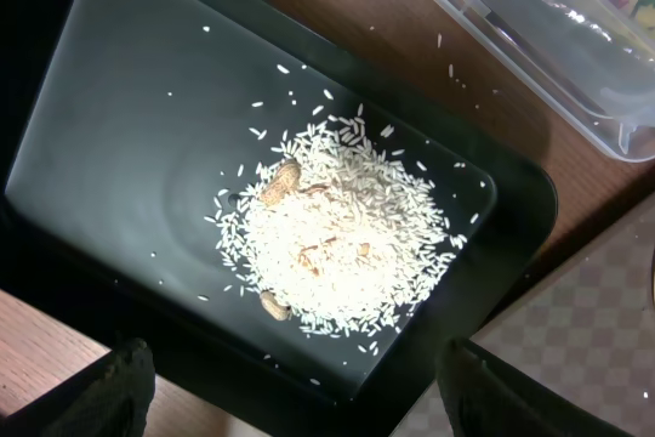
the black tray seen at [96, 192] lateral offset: left 11.4 centimeters
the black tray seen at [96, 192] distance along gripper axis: 14.2 centimeters
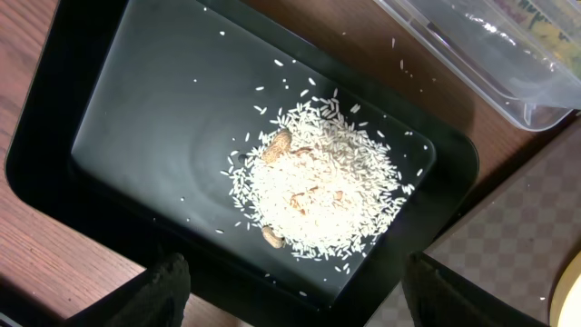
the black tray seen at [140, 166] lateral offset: left 12.1 centimeters
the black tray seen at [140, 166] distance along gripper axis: 13.7 centimeters
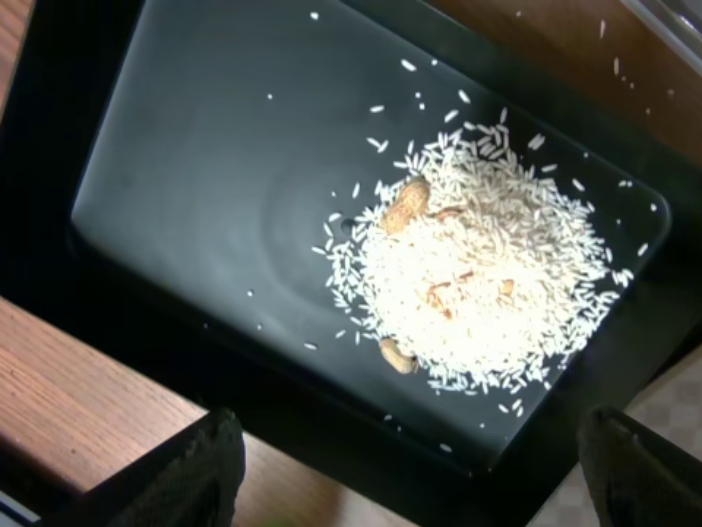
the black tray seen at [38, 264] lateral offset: left 17.3 centimeters
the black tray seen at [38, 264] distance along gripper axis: 12.8 centimeters
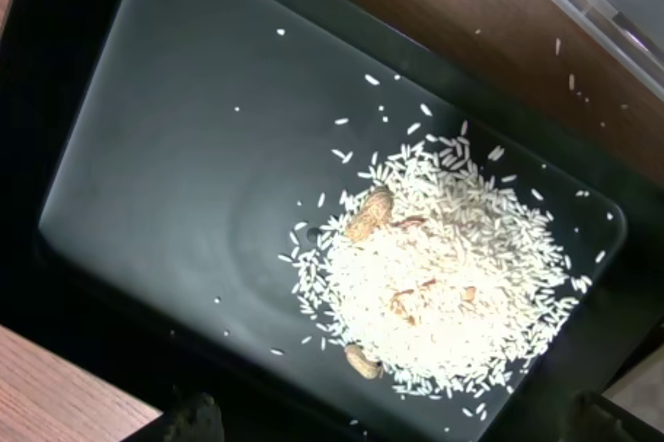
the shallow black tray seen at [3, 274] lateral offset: left 18.0 centimeters
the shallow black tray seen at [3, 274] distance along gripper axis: 12.2 centimeters
